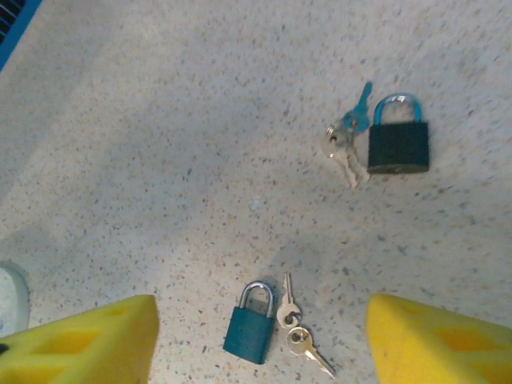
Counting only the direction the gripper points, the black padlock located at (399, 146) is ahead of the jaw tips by 10 cm.
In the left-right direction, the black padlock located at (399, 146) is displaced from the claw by 8 cm to the right.
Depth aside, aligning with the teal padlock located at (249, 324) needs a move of 1 cm to the left and 7 cm down.
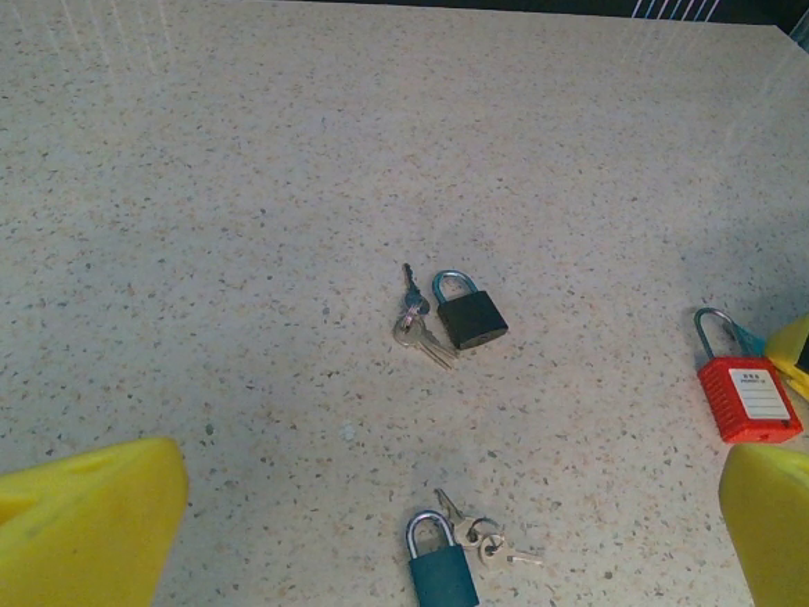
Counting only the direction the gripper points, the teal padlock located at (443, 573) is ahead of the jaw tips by 7 cm.
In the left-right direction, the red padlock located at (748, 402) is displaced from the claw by 16 cm to the right.
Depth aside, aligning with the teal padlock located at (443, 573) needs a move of 0 cm to the left and 14 cm down.
